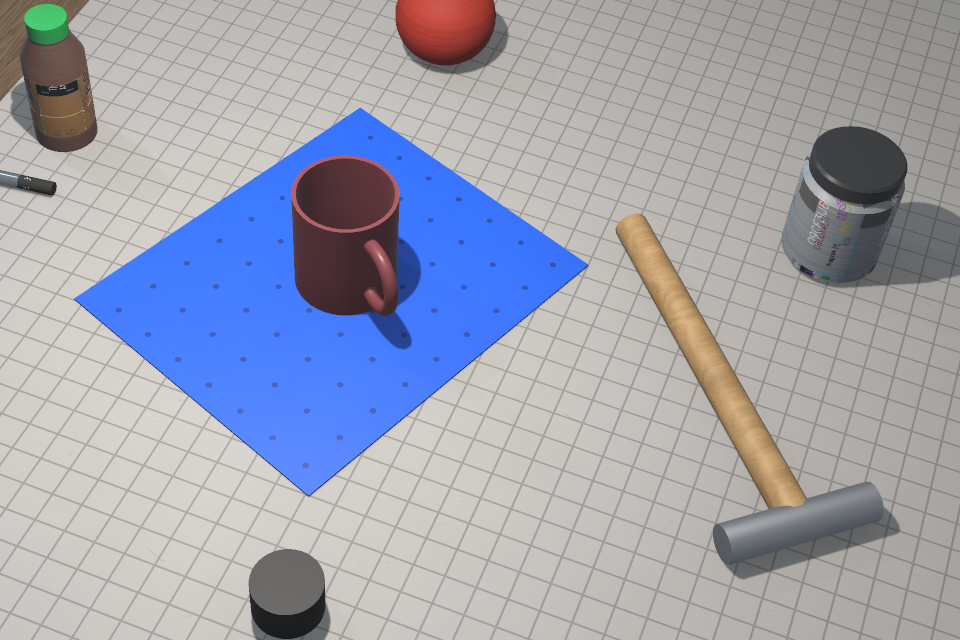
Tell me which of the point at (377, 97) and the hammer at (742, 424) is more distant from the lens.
point at (377, 97)
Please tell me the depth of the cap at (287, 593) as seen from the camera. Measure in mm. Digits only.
949
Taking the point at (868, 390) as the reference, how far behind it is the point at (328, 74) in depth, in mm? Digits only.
178
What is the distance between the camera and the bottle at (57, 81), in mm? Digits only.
1164
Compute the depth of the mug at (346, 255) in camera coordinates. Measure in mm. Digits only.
1080
